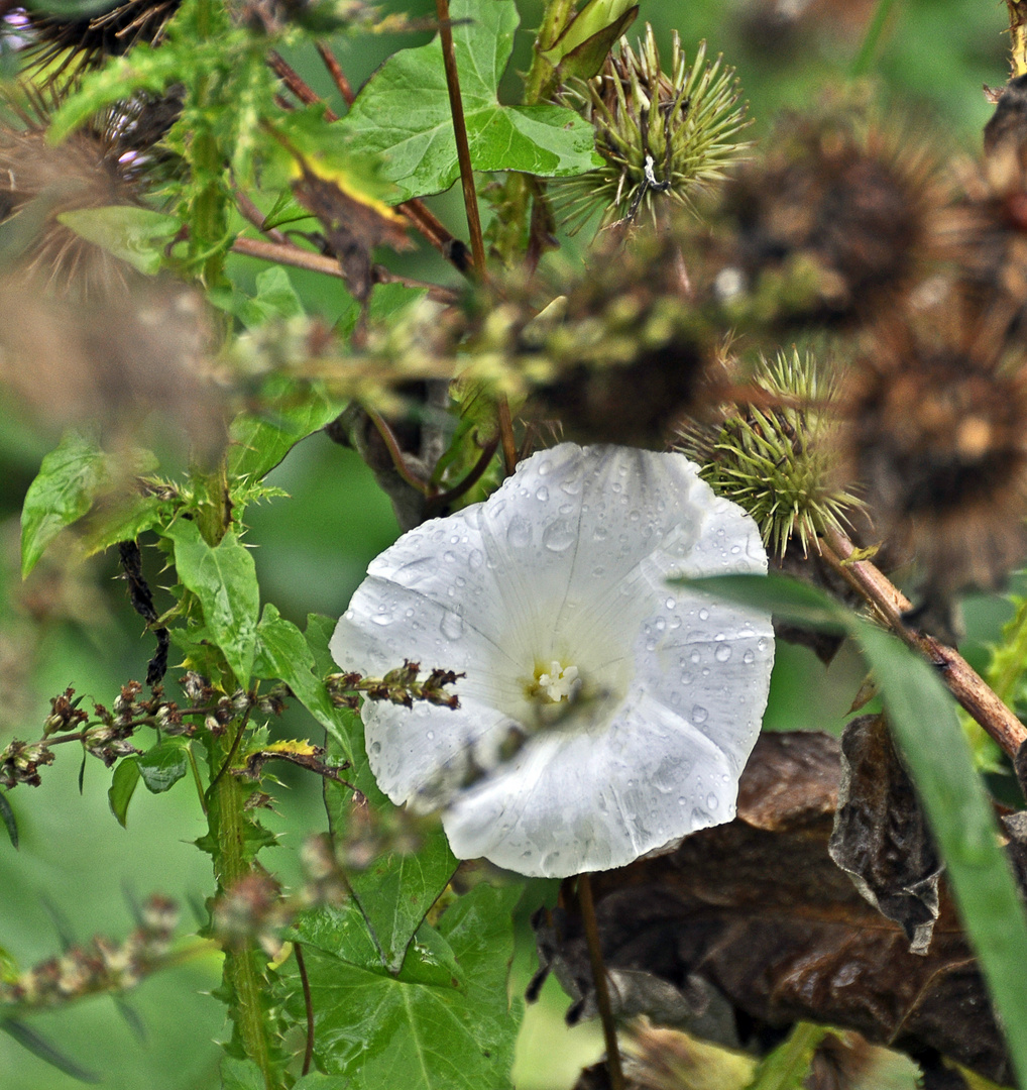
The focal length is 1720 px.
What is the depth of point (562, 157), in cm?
23.0
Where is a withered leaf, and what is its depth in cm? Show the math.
Location: (885, 833)
Edges: (853, 720), (917, 953)
Size in pixels = sqrt((917 - 853)^2 + (953 - 720)^2) = 242 px
Physical size ≈ 3.2 cm
Distance = focal length * physical size / size in pixels = 1720 * 3.2 / 242 = 22.7 cm
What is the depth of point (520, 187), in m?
0.251
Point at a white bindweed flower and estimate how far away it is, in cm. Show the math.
Location: (570, 662)
Edges: (455, 852), (690, 462)
Size in pixels = sqrt((690 - 455)^2 + (852 - 462)^2) = 455 px
Physical size ≈ 5.9 cm
Distance = focal length * physical size / size in pixels = 1720 * 5.9 / 455 = 22.3 cm
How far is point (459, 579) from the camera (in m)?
0.228
